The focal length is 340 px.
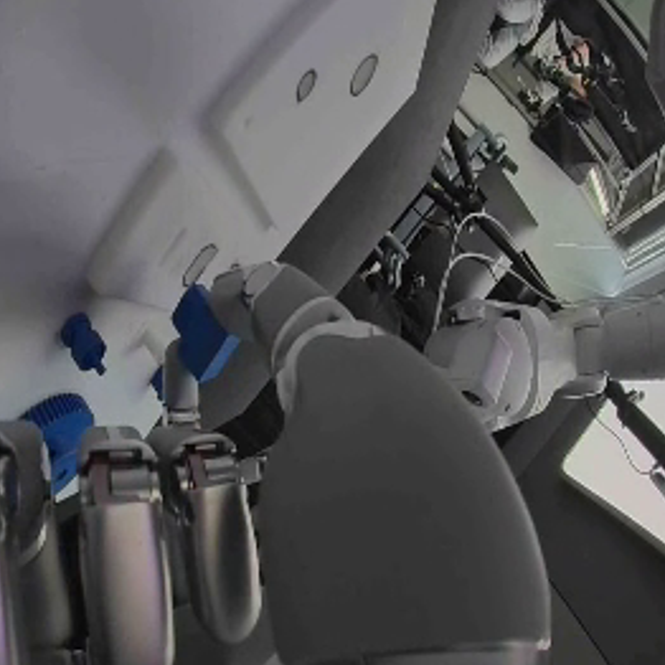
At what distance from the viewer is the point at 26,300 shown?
80 mm

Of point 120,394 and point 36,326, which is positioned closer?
point 36,326

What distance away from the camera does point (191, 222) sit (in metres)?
0.132

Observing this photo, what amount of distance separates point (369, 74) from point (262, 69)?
0.278 feet

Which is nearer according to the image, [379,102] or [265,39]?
[265,39]

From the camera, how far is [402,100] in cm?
25.5

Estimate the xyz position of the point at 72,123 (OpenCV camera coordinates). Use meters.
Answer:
(-0.062, -0.046, 0.065)

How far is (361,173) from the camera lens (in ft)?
1.087

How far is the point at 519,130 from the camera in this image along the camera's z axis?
9.539ft

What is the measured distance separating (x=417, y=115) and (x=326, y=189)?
178 mm

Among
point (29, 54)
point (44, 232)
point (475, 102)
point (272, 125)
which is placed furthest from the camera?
point (475, 102)

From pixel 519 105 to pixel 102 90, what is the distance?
3751 mm

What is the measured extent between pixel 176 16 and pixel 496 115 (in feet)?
11.794

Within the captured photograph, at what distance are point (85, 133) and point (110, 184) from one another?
2.0cm

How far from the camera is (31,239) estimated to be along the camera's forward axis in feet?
0.234

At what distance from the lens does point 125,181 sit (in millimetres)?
94

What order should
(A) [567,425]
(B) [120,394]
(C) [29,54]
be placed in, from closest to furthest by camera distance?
(C) [29,54] < (B) [120,394] < (A) [567,425]

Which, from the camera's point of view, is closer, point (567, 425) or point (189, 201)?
point (189, 201)

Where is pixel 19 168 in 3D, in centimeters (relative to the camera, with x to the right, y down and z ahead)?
(-7.3, -3.6, 5.7)

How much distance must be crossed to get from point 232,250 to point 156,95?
100 mm

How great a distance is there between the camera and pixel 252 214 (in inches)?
7.30

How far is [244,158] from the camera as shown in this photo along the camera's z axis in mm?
135

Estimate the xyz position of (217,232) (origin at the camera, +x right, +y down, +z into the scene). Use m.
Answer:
(-0.054, -0.039, 0.156)
